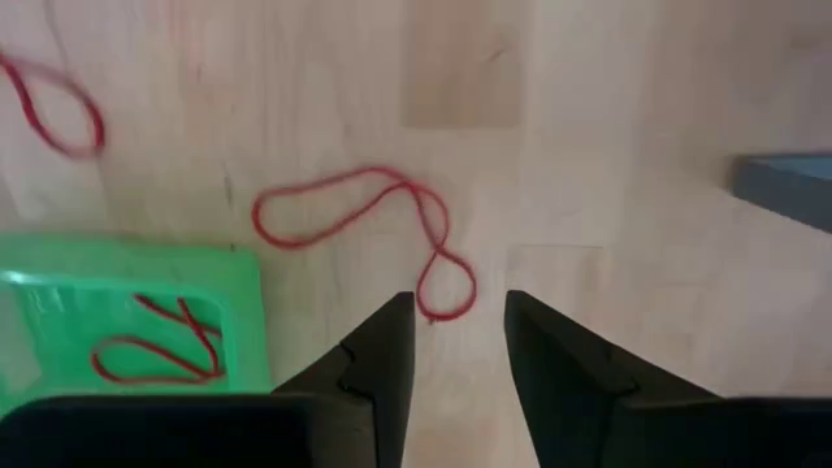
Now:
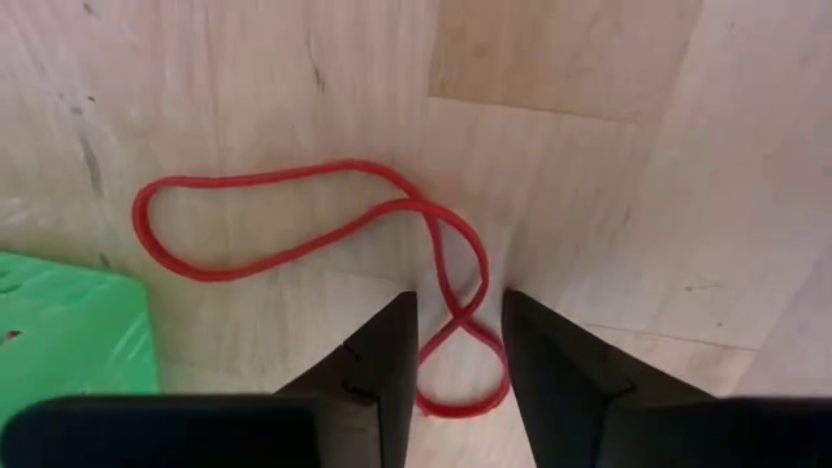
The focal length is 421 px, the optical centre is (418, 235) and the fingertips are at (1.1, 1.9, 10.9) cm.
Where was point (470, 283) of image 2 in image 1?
[441, 227]
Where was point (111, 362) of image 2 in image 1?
[240, 314]
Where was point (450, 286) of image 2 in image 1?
[431, 231]
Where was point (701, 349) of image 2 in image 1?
[585, 252]
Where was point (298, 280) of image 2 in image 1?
[345, 241]
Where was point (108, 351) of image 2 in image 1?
[238, 306]
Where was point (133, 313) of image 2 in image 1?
[251, 278]
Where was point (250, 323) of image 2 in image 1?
[318, 274]
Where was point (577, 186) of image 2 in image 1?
[488, 164]
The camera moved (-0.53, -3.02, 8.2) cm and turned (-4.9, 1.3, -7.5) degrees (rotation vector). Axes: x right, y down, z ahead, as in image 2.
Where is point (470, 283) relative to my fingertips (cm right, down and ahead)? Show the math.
Match in image 1: (441, 227)
Lens distortion: small
Without the rotation = (441, 227) rotated by (4.9, -1.3, 7.5) degrees = (435, 193)
Shift in y = 193 - 283 = -90 px
Pixels from centre = 193 - 235 = -42 px
Depth = (focal length × move down - pixels from centre × move ahead) / shift = (421 × (-3.02) - (-42) × 8.2) / (-90) = (-1271.42 - (-344.4)) / (-90) = -927.02 / (-90) = 10.3 cm
Right of the camera = (x - centre x) × depth / focal length = (470 - 418) × 10.3 / 421 = 1.3 cm
Down from the camera = (y - centre y) × depth / focal length = (283 - 235) × 10.3 / 421 = 1.2 cm
From the fingertips = (right, down, depth) - fingertips = (1.3, 1.2, 10.3) - (1.1, 1.9, 10.9) = (0.2, -0.7, -0.6) cm
Between the fingers? yes
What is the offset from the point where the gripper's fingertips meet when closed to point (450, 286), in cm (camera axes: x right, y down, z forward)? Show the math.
Match in image 1: (431, 231)
Lens distortion: small
Without the rotation = (431, 231) rotated by (4.9, -1.3, 7.5) degrees = (424, 196)
Shift in y = 196 - 286 = -90 px
Pixels from centre = 196 - 235 = -39 px
Depth = (focal length × move down - pixels from centre × move ahead) / shift = (421 × (-3.02) - (-39) × 8.2) / (-90) = (-1271.42 - (-319.8)) / (-90) = -951.62 / (-90) = 10.6 cm
Right of the camera = (x - centre x) × depth / focal length = (450 - 418) × 10.6 / 421 = 0.8 cm
Down from the camera = (y - centre y) × depth / focal length = (286 - 235) × 10.6 / 421 = 1.3 cm
From the fingertips = (right, down, depth) - fingertips = (0.8, 1.3, 10.6) - (1.1, 1.9, 10.9) = (-0.3, -0.6, -0.3) cm
Between the fingers? yes
